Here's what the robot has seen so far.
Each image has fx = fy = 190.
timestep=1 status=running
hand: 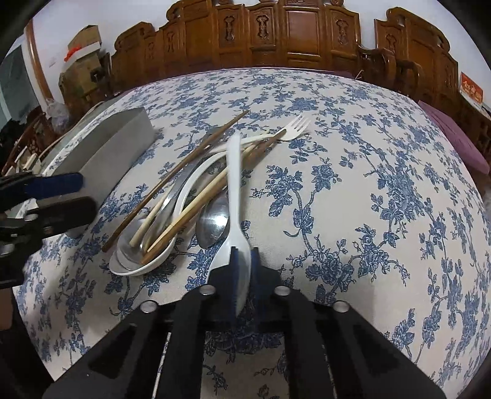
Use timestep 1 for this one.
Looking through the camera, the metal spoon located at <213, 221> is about 149 mm away.
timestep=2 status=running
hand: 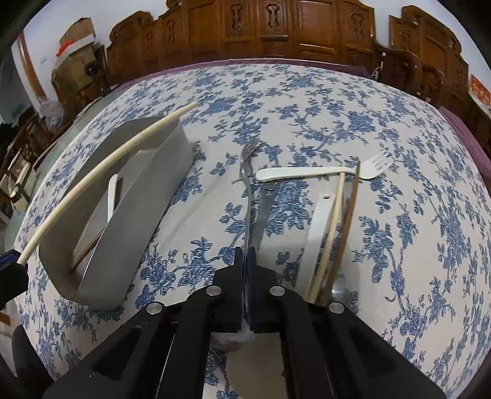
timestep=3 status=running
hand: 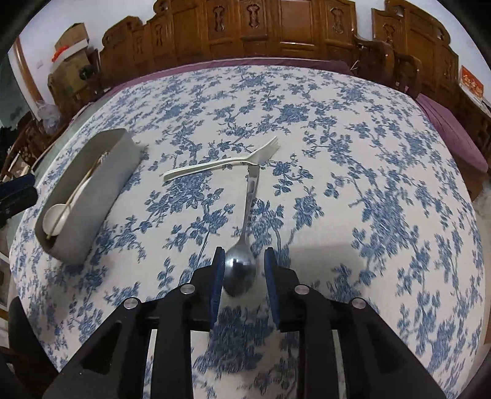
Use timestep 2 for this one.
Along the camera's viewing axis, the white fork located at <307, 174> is 177 mm out.
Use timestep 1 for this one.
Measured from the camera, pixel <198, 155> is 182 mm away.
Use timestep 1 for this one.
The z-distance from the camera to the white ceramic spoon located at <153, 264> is 117 mm.
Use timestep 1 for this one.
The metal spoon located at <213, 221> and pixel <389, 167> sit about 204 mm from each other.
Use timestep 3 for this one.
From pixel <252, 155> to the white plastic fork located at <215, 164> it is 46 mm.
